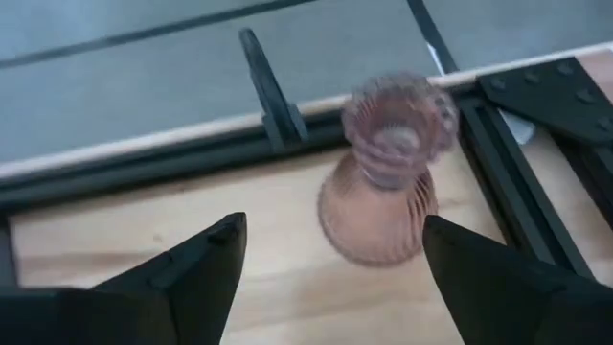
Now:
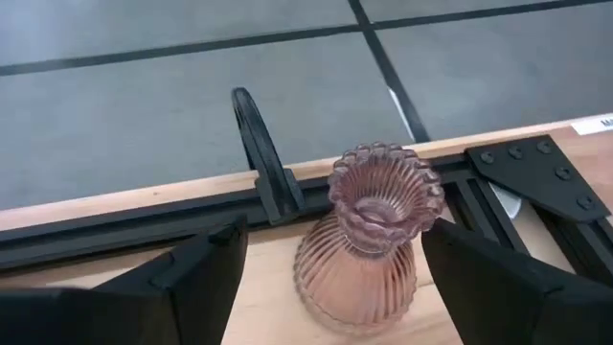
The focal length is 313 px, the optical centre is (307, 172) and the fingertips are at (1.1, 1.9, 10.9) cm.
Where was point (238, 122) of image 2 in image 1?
[249, 63]
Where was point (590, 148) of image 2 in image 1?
out of view
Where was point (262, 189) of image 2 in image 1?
[268, 124]
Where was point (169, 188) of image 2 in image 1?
[184, 130]
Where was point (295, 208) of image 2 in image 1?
[298, 139]
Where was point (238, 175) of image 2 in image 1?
[249, 115]
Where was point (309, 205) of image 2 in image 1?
[313, 136]
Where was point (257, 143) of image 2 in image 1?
[261, 81]
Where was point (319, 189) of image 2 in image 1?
[326, 123]
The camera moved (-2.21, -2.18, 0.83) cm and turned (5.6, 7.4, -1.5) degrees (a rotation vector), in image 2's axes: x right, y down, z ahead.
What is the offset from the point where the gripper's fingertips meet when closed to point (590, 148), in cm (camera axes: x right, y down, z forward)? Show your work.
Same point in image 1: out of view, so can't triangulate
Depth by eye ≈ 23.3 cm
Right of the camera ≈ 21.3 cm
Down from the camera ≈ -1.9 cm
Offset = (right, down, depth) - fingertips = (21.3, -1.9, 23.3) - (1.1, 1.9, 10.9) = (20.2, -3.8, 12.4) cm
Between the fingers? no
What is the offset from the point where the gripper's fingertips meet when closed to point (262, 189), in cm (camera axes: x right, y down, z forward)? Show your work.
Same point in image 1: (268, 124)
Lens distortion: small
Without the rotation = (268, 124) rotated by (-5.6, -7.4, 1.5) degrees = (228, 153)
Shift in y = 153 - 189 = -36 px
Pixels from centre = 153 - 172 = -19 px
Depth = (focal length · move down - pixels from centre · move ahead) / shift = (313 · (-2.18) - (-19) · 0.83) / (-36) = (-682.34 - (-15.77)) / (-36) = -666.57 / (-36) = 18.5 cm
Right of the camera = (x - centre x) · depth / focal length = (262 - 307) · 18.5 / 313 = -2.7 cm
Down from the camera = (y - centre y) · depth / focal length = (189 - 172) · 18.5 / 313 = 1.0 cm
Offset = (right, down, depth) - fingertips = (-2.7, 1.0, 18.5) - (1.1, 1.9, 10.9) = (-3.8, -0.9, 7.6) cm
Between the fingers? no
